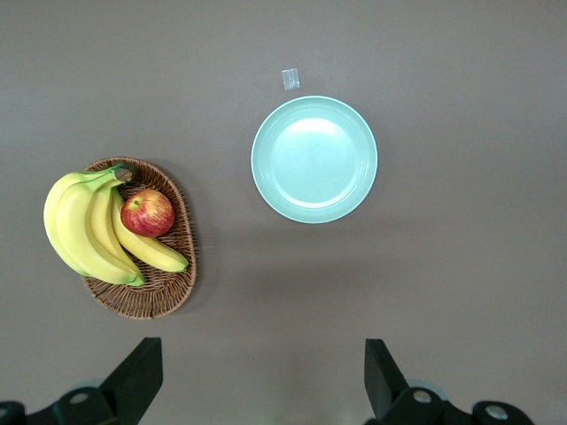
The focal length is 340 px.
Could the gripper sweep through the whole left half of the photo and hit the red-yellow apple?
yes
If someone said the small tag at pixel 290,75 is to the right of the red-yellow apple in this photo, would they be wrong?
no
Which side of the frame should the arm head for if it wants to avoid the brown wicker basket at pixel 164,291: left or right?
right
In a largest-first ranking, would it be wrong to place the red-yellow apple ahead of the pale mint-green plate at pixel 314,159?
yes
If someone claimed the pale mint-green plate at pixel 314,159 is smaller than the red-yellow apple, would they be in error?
yes
